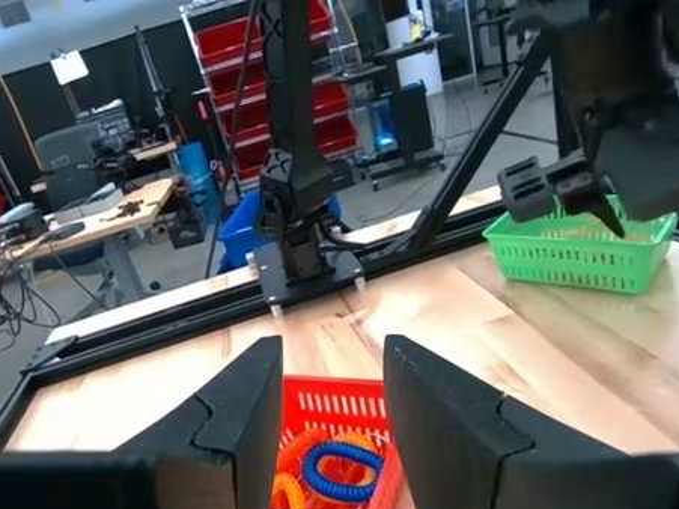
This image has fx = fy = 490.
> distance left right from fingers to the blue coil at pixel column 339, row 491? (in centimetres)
Right 1.8 cm.
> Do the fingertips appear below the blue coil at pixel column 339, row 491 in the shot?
No.
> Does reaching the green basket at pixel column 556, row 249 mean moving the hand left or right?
Right.
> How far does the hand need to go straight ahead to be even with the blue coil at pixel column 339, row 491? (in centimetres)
13.3 cm.
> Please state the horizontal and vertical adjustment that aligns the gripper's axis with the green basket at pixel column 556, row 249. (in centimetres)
Right 23.7 cm and down 7.7 cm.
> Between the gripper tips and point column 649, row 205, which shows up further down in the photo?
The gripper tips.
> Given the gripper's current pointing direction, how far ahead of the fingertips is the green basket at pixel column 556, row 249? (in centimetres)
34.1 cm.
